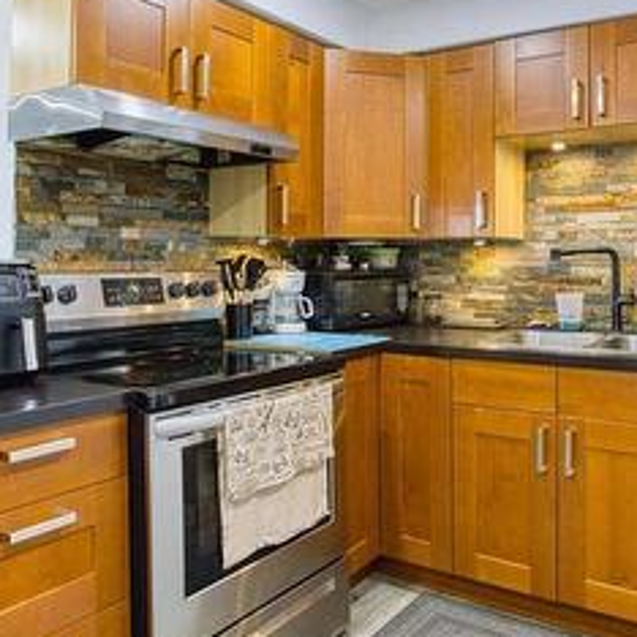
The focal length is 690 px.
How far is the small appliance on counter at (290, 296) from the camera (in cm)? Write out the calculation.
Edge pixels: (290, 267), (290, 334)
Actual span: about 28.5 cm
Span in the image = 334 - 267 = 67 px
Depth = focal length * actual span / span in the image = 690 * 28.5 / 67 = 293.5 cm
